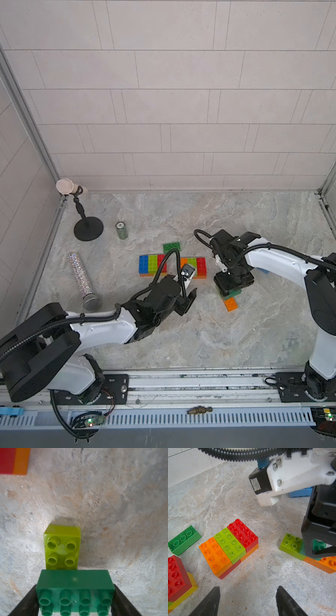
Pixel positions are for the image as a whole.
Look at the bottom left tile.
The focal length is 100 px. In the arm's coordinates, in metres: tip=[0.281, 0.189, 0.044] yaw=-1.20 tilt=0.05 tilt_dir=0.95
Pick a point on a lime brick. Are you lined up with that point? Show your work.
Lime brick: pixel (62, 547)
Spot straight below the gripper: (73, 588)
Error right in the image ≈ -0.011 m
Error up in the image ≈ 0.036 m
Image right, in the arm's axes = (cos(yaw), sin(yaw)) = (cos(-1.20), sin(-1.20)) = (0.362, -0.932)
Image up, in the arm's axes = (-sin(yaw), cos(yaw)) = (0.932, 0.362)
Move = error right × image right + error up × image up = -0.011 × (0.362, -0.932) + 0.036 × (0.932, 0.362) = (0.030, 0.023) m
Target = tip + move = (0.281, 0.189) + (0.030, 0.023) = (0.311, 0.212) m
Length of the move = √(0.030² + 0.023²) = 0.038 m
Lined up (within 0.02 m)? 0.038 ≥ 0.02, so no
